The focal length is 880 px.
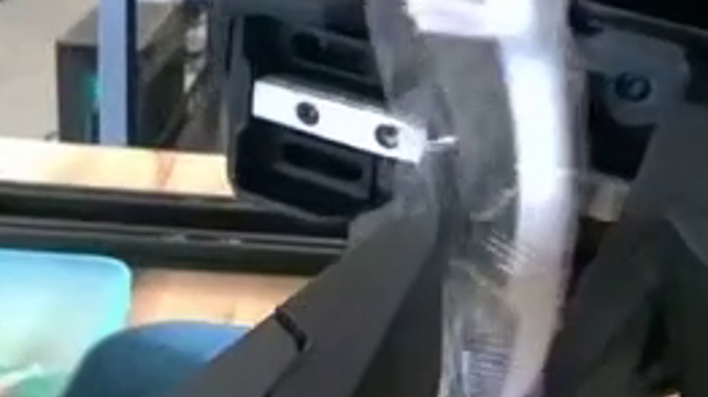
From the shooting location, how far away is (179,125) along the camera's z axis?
2455 millimetres

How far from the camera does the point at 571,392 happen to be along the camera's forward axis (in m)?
0.126

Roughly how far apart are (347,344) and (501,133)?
0.034 m

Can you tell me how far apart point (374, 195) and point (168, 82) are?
7.065 feet

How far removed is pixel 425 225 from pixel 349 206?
0.126 m

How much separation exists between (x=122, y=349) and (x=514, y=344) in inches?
12.66

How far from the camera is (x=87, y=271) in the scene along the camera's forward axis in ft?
1.593

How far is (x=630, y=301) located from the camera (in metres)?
0.137

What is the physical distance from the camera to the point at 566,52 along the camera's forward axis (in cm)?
9.1

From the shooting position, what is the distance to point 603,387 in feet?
0.443

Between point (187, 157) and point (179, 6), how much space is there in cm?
175.2

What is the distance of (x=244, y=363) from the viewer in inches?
2.75

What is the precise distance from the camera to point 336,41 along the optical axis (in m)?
0.207

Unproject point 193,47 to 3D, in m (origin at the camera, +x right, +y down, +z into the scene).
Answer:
(-0.469, -0.454, 2.659)

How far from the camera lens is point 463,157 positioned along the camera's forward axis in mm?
99

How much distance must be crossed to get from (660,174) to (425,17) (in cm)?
8.4

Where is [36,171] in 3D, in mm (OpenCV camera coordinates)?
(-239, -23, 708)

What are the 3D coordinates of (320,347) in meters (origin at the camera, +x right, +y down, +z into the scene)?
(-0.002, 0.012, 0.072)
